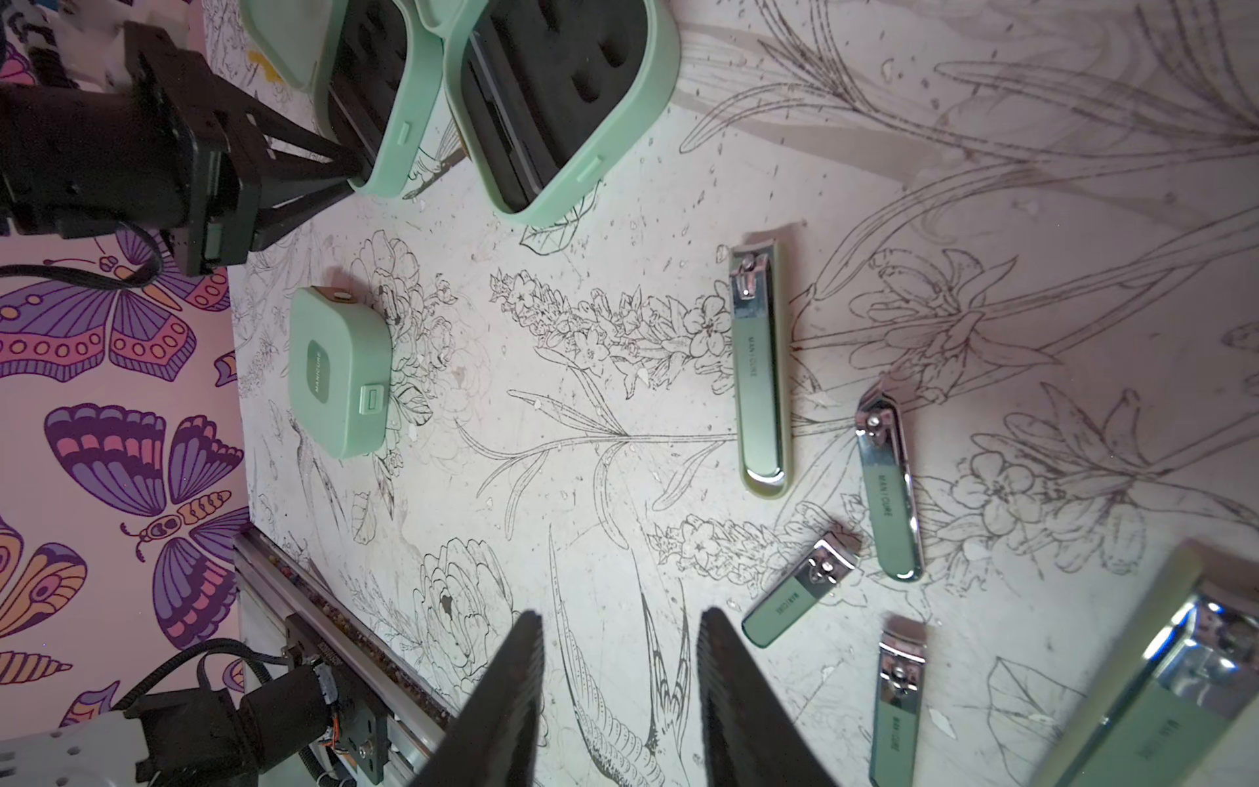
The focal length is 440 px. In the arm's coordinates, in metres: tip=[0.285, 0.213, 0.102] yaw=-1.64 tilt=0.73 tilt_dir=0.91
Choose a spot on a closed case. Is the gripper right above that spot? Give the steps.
Closed case: at (336, 382)
Where the gripper would land: (767, 510)
Gap right in the picture ≈ -0.298 m
Gap up in the picture ≈ 0.032 m
Picture right, in the arm's axes = (cos(yaw), sin(yaw)) = (cos(-1.64), sin(-1.64)) = (-0.069, -0.998)
Picture up, in the arm's axes = (-sin(yaw), cos(yaw)) = (0.998, -0.069)
Move = gap right × picture right + gap up × picture up = -0.298 × (-0.069, -0.998) + 0.032 × (0.998, -0.069) = (0.052, 0.295) m
New position = tip + move = (0.285, 0.213) + (0.052, 0.295) = (0.337, 0.508) m
Length of the move = √(0.052² + 0.295²) = 0.300 m
Lined up (within 0.02 m)? 0.300 ≥ 0.02, so no
